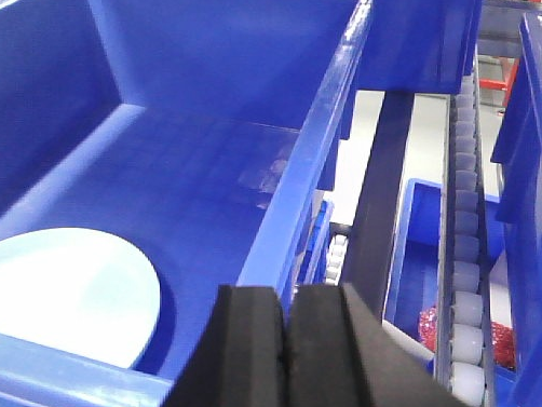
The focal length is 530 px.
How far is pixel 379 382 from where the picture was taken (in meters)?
0.081

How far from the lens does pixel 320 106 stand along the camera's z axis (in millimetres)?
361

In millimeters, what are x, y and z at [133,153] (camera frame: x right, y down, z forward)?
(-157, -57, 613)

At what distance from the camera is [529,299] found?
1.274ft

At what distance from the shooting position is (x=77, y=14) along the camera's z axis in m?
0.608

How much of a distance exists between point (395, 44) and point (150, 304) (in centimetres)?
41.6

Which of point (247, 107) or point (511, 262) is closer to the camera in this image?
point (511, 262)

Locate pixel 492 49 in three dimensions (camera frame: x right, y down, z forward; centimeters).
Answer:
(40.1, -27.9, 95.1)

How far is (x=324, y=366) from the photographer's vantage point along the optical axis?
3.54 inches

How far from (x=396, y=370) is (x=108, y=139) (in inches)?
23.55

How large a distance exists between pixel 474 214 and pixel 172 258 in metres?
0.307

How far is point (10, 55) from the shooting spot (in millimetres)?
523

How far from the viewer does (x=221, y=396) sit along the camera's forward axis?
0.080 meters

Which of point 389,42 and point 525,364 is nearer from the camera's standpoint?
point 525,364

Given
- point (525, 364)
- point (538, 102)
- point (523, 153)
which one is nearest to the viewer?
point (525, 364)

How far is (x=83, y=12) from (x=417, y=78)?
405mm

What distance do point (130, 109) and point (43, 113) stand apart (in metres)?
0.129

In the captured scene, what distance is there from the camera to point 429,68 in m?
0.641

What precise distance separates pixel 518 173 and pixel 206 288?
28.8cm

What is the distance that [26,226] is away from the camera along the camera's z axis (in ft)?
1.692

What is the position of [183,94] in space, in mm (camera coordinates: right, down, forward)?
(-110, -137, 666)

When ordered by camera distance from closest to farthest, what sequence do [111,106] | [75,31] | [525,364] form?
[525,364]
[75,31]
[111,106]

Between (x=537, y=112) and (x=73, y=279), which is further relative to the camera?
(x=73, y=279)
